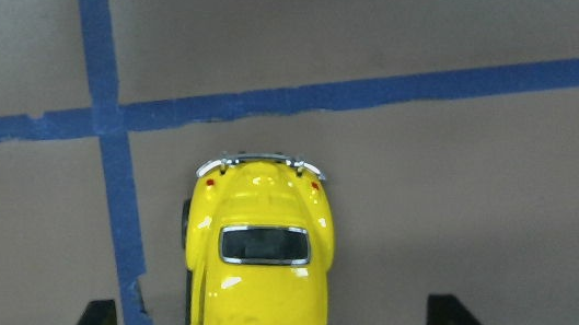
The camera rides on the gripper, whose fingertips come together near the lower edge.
### Find how much the car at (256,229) is above or below the end effector axis, per the wrist camera. Use centimetres. No need to be exact. Leave out the unit. Count up as positive.
3

### Distance of the car from the lens (centimetres)? No need to be exact. Leave out the unit.
14

